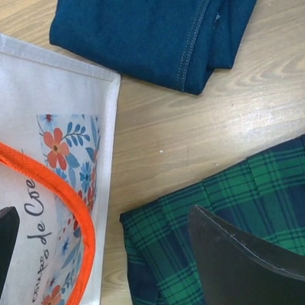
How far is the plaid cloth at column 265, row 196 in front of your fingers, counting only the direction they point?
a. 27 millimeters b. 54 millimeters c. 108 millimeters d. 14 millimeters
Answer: c. 108 millimeters
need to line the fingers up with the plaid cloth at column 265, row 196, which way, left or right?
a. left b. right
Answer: b. right
